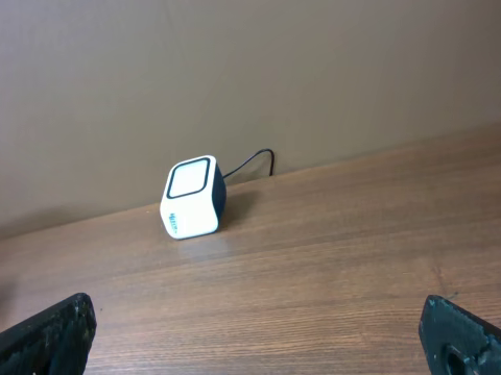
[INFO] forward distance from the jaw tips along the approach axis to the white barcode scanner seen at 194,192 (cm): 40.0
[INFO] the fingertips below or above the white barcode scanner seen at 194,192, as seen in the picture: below
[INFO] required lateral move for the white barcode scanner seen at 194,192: left
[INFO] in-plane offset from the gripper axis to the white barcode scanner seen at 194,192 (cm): 10.0 left; 15.4 down
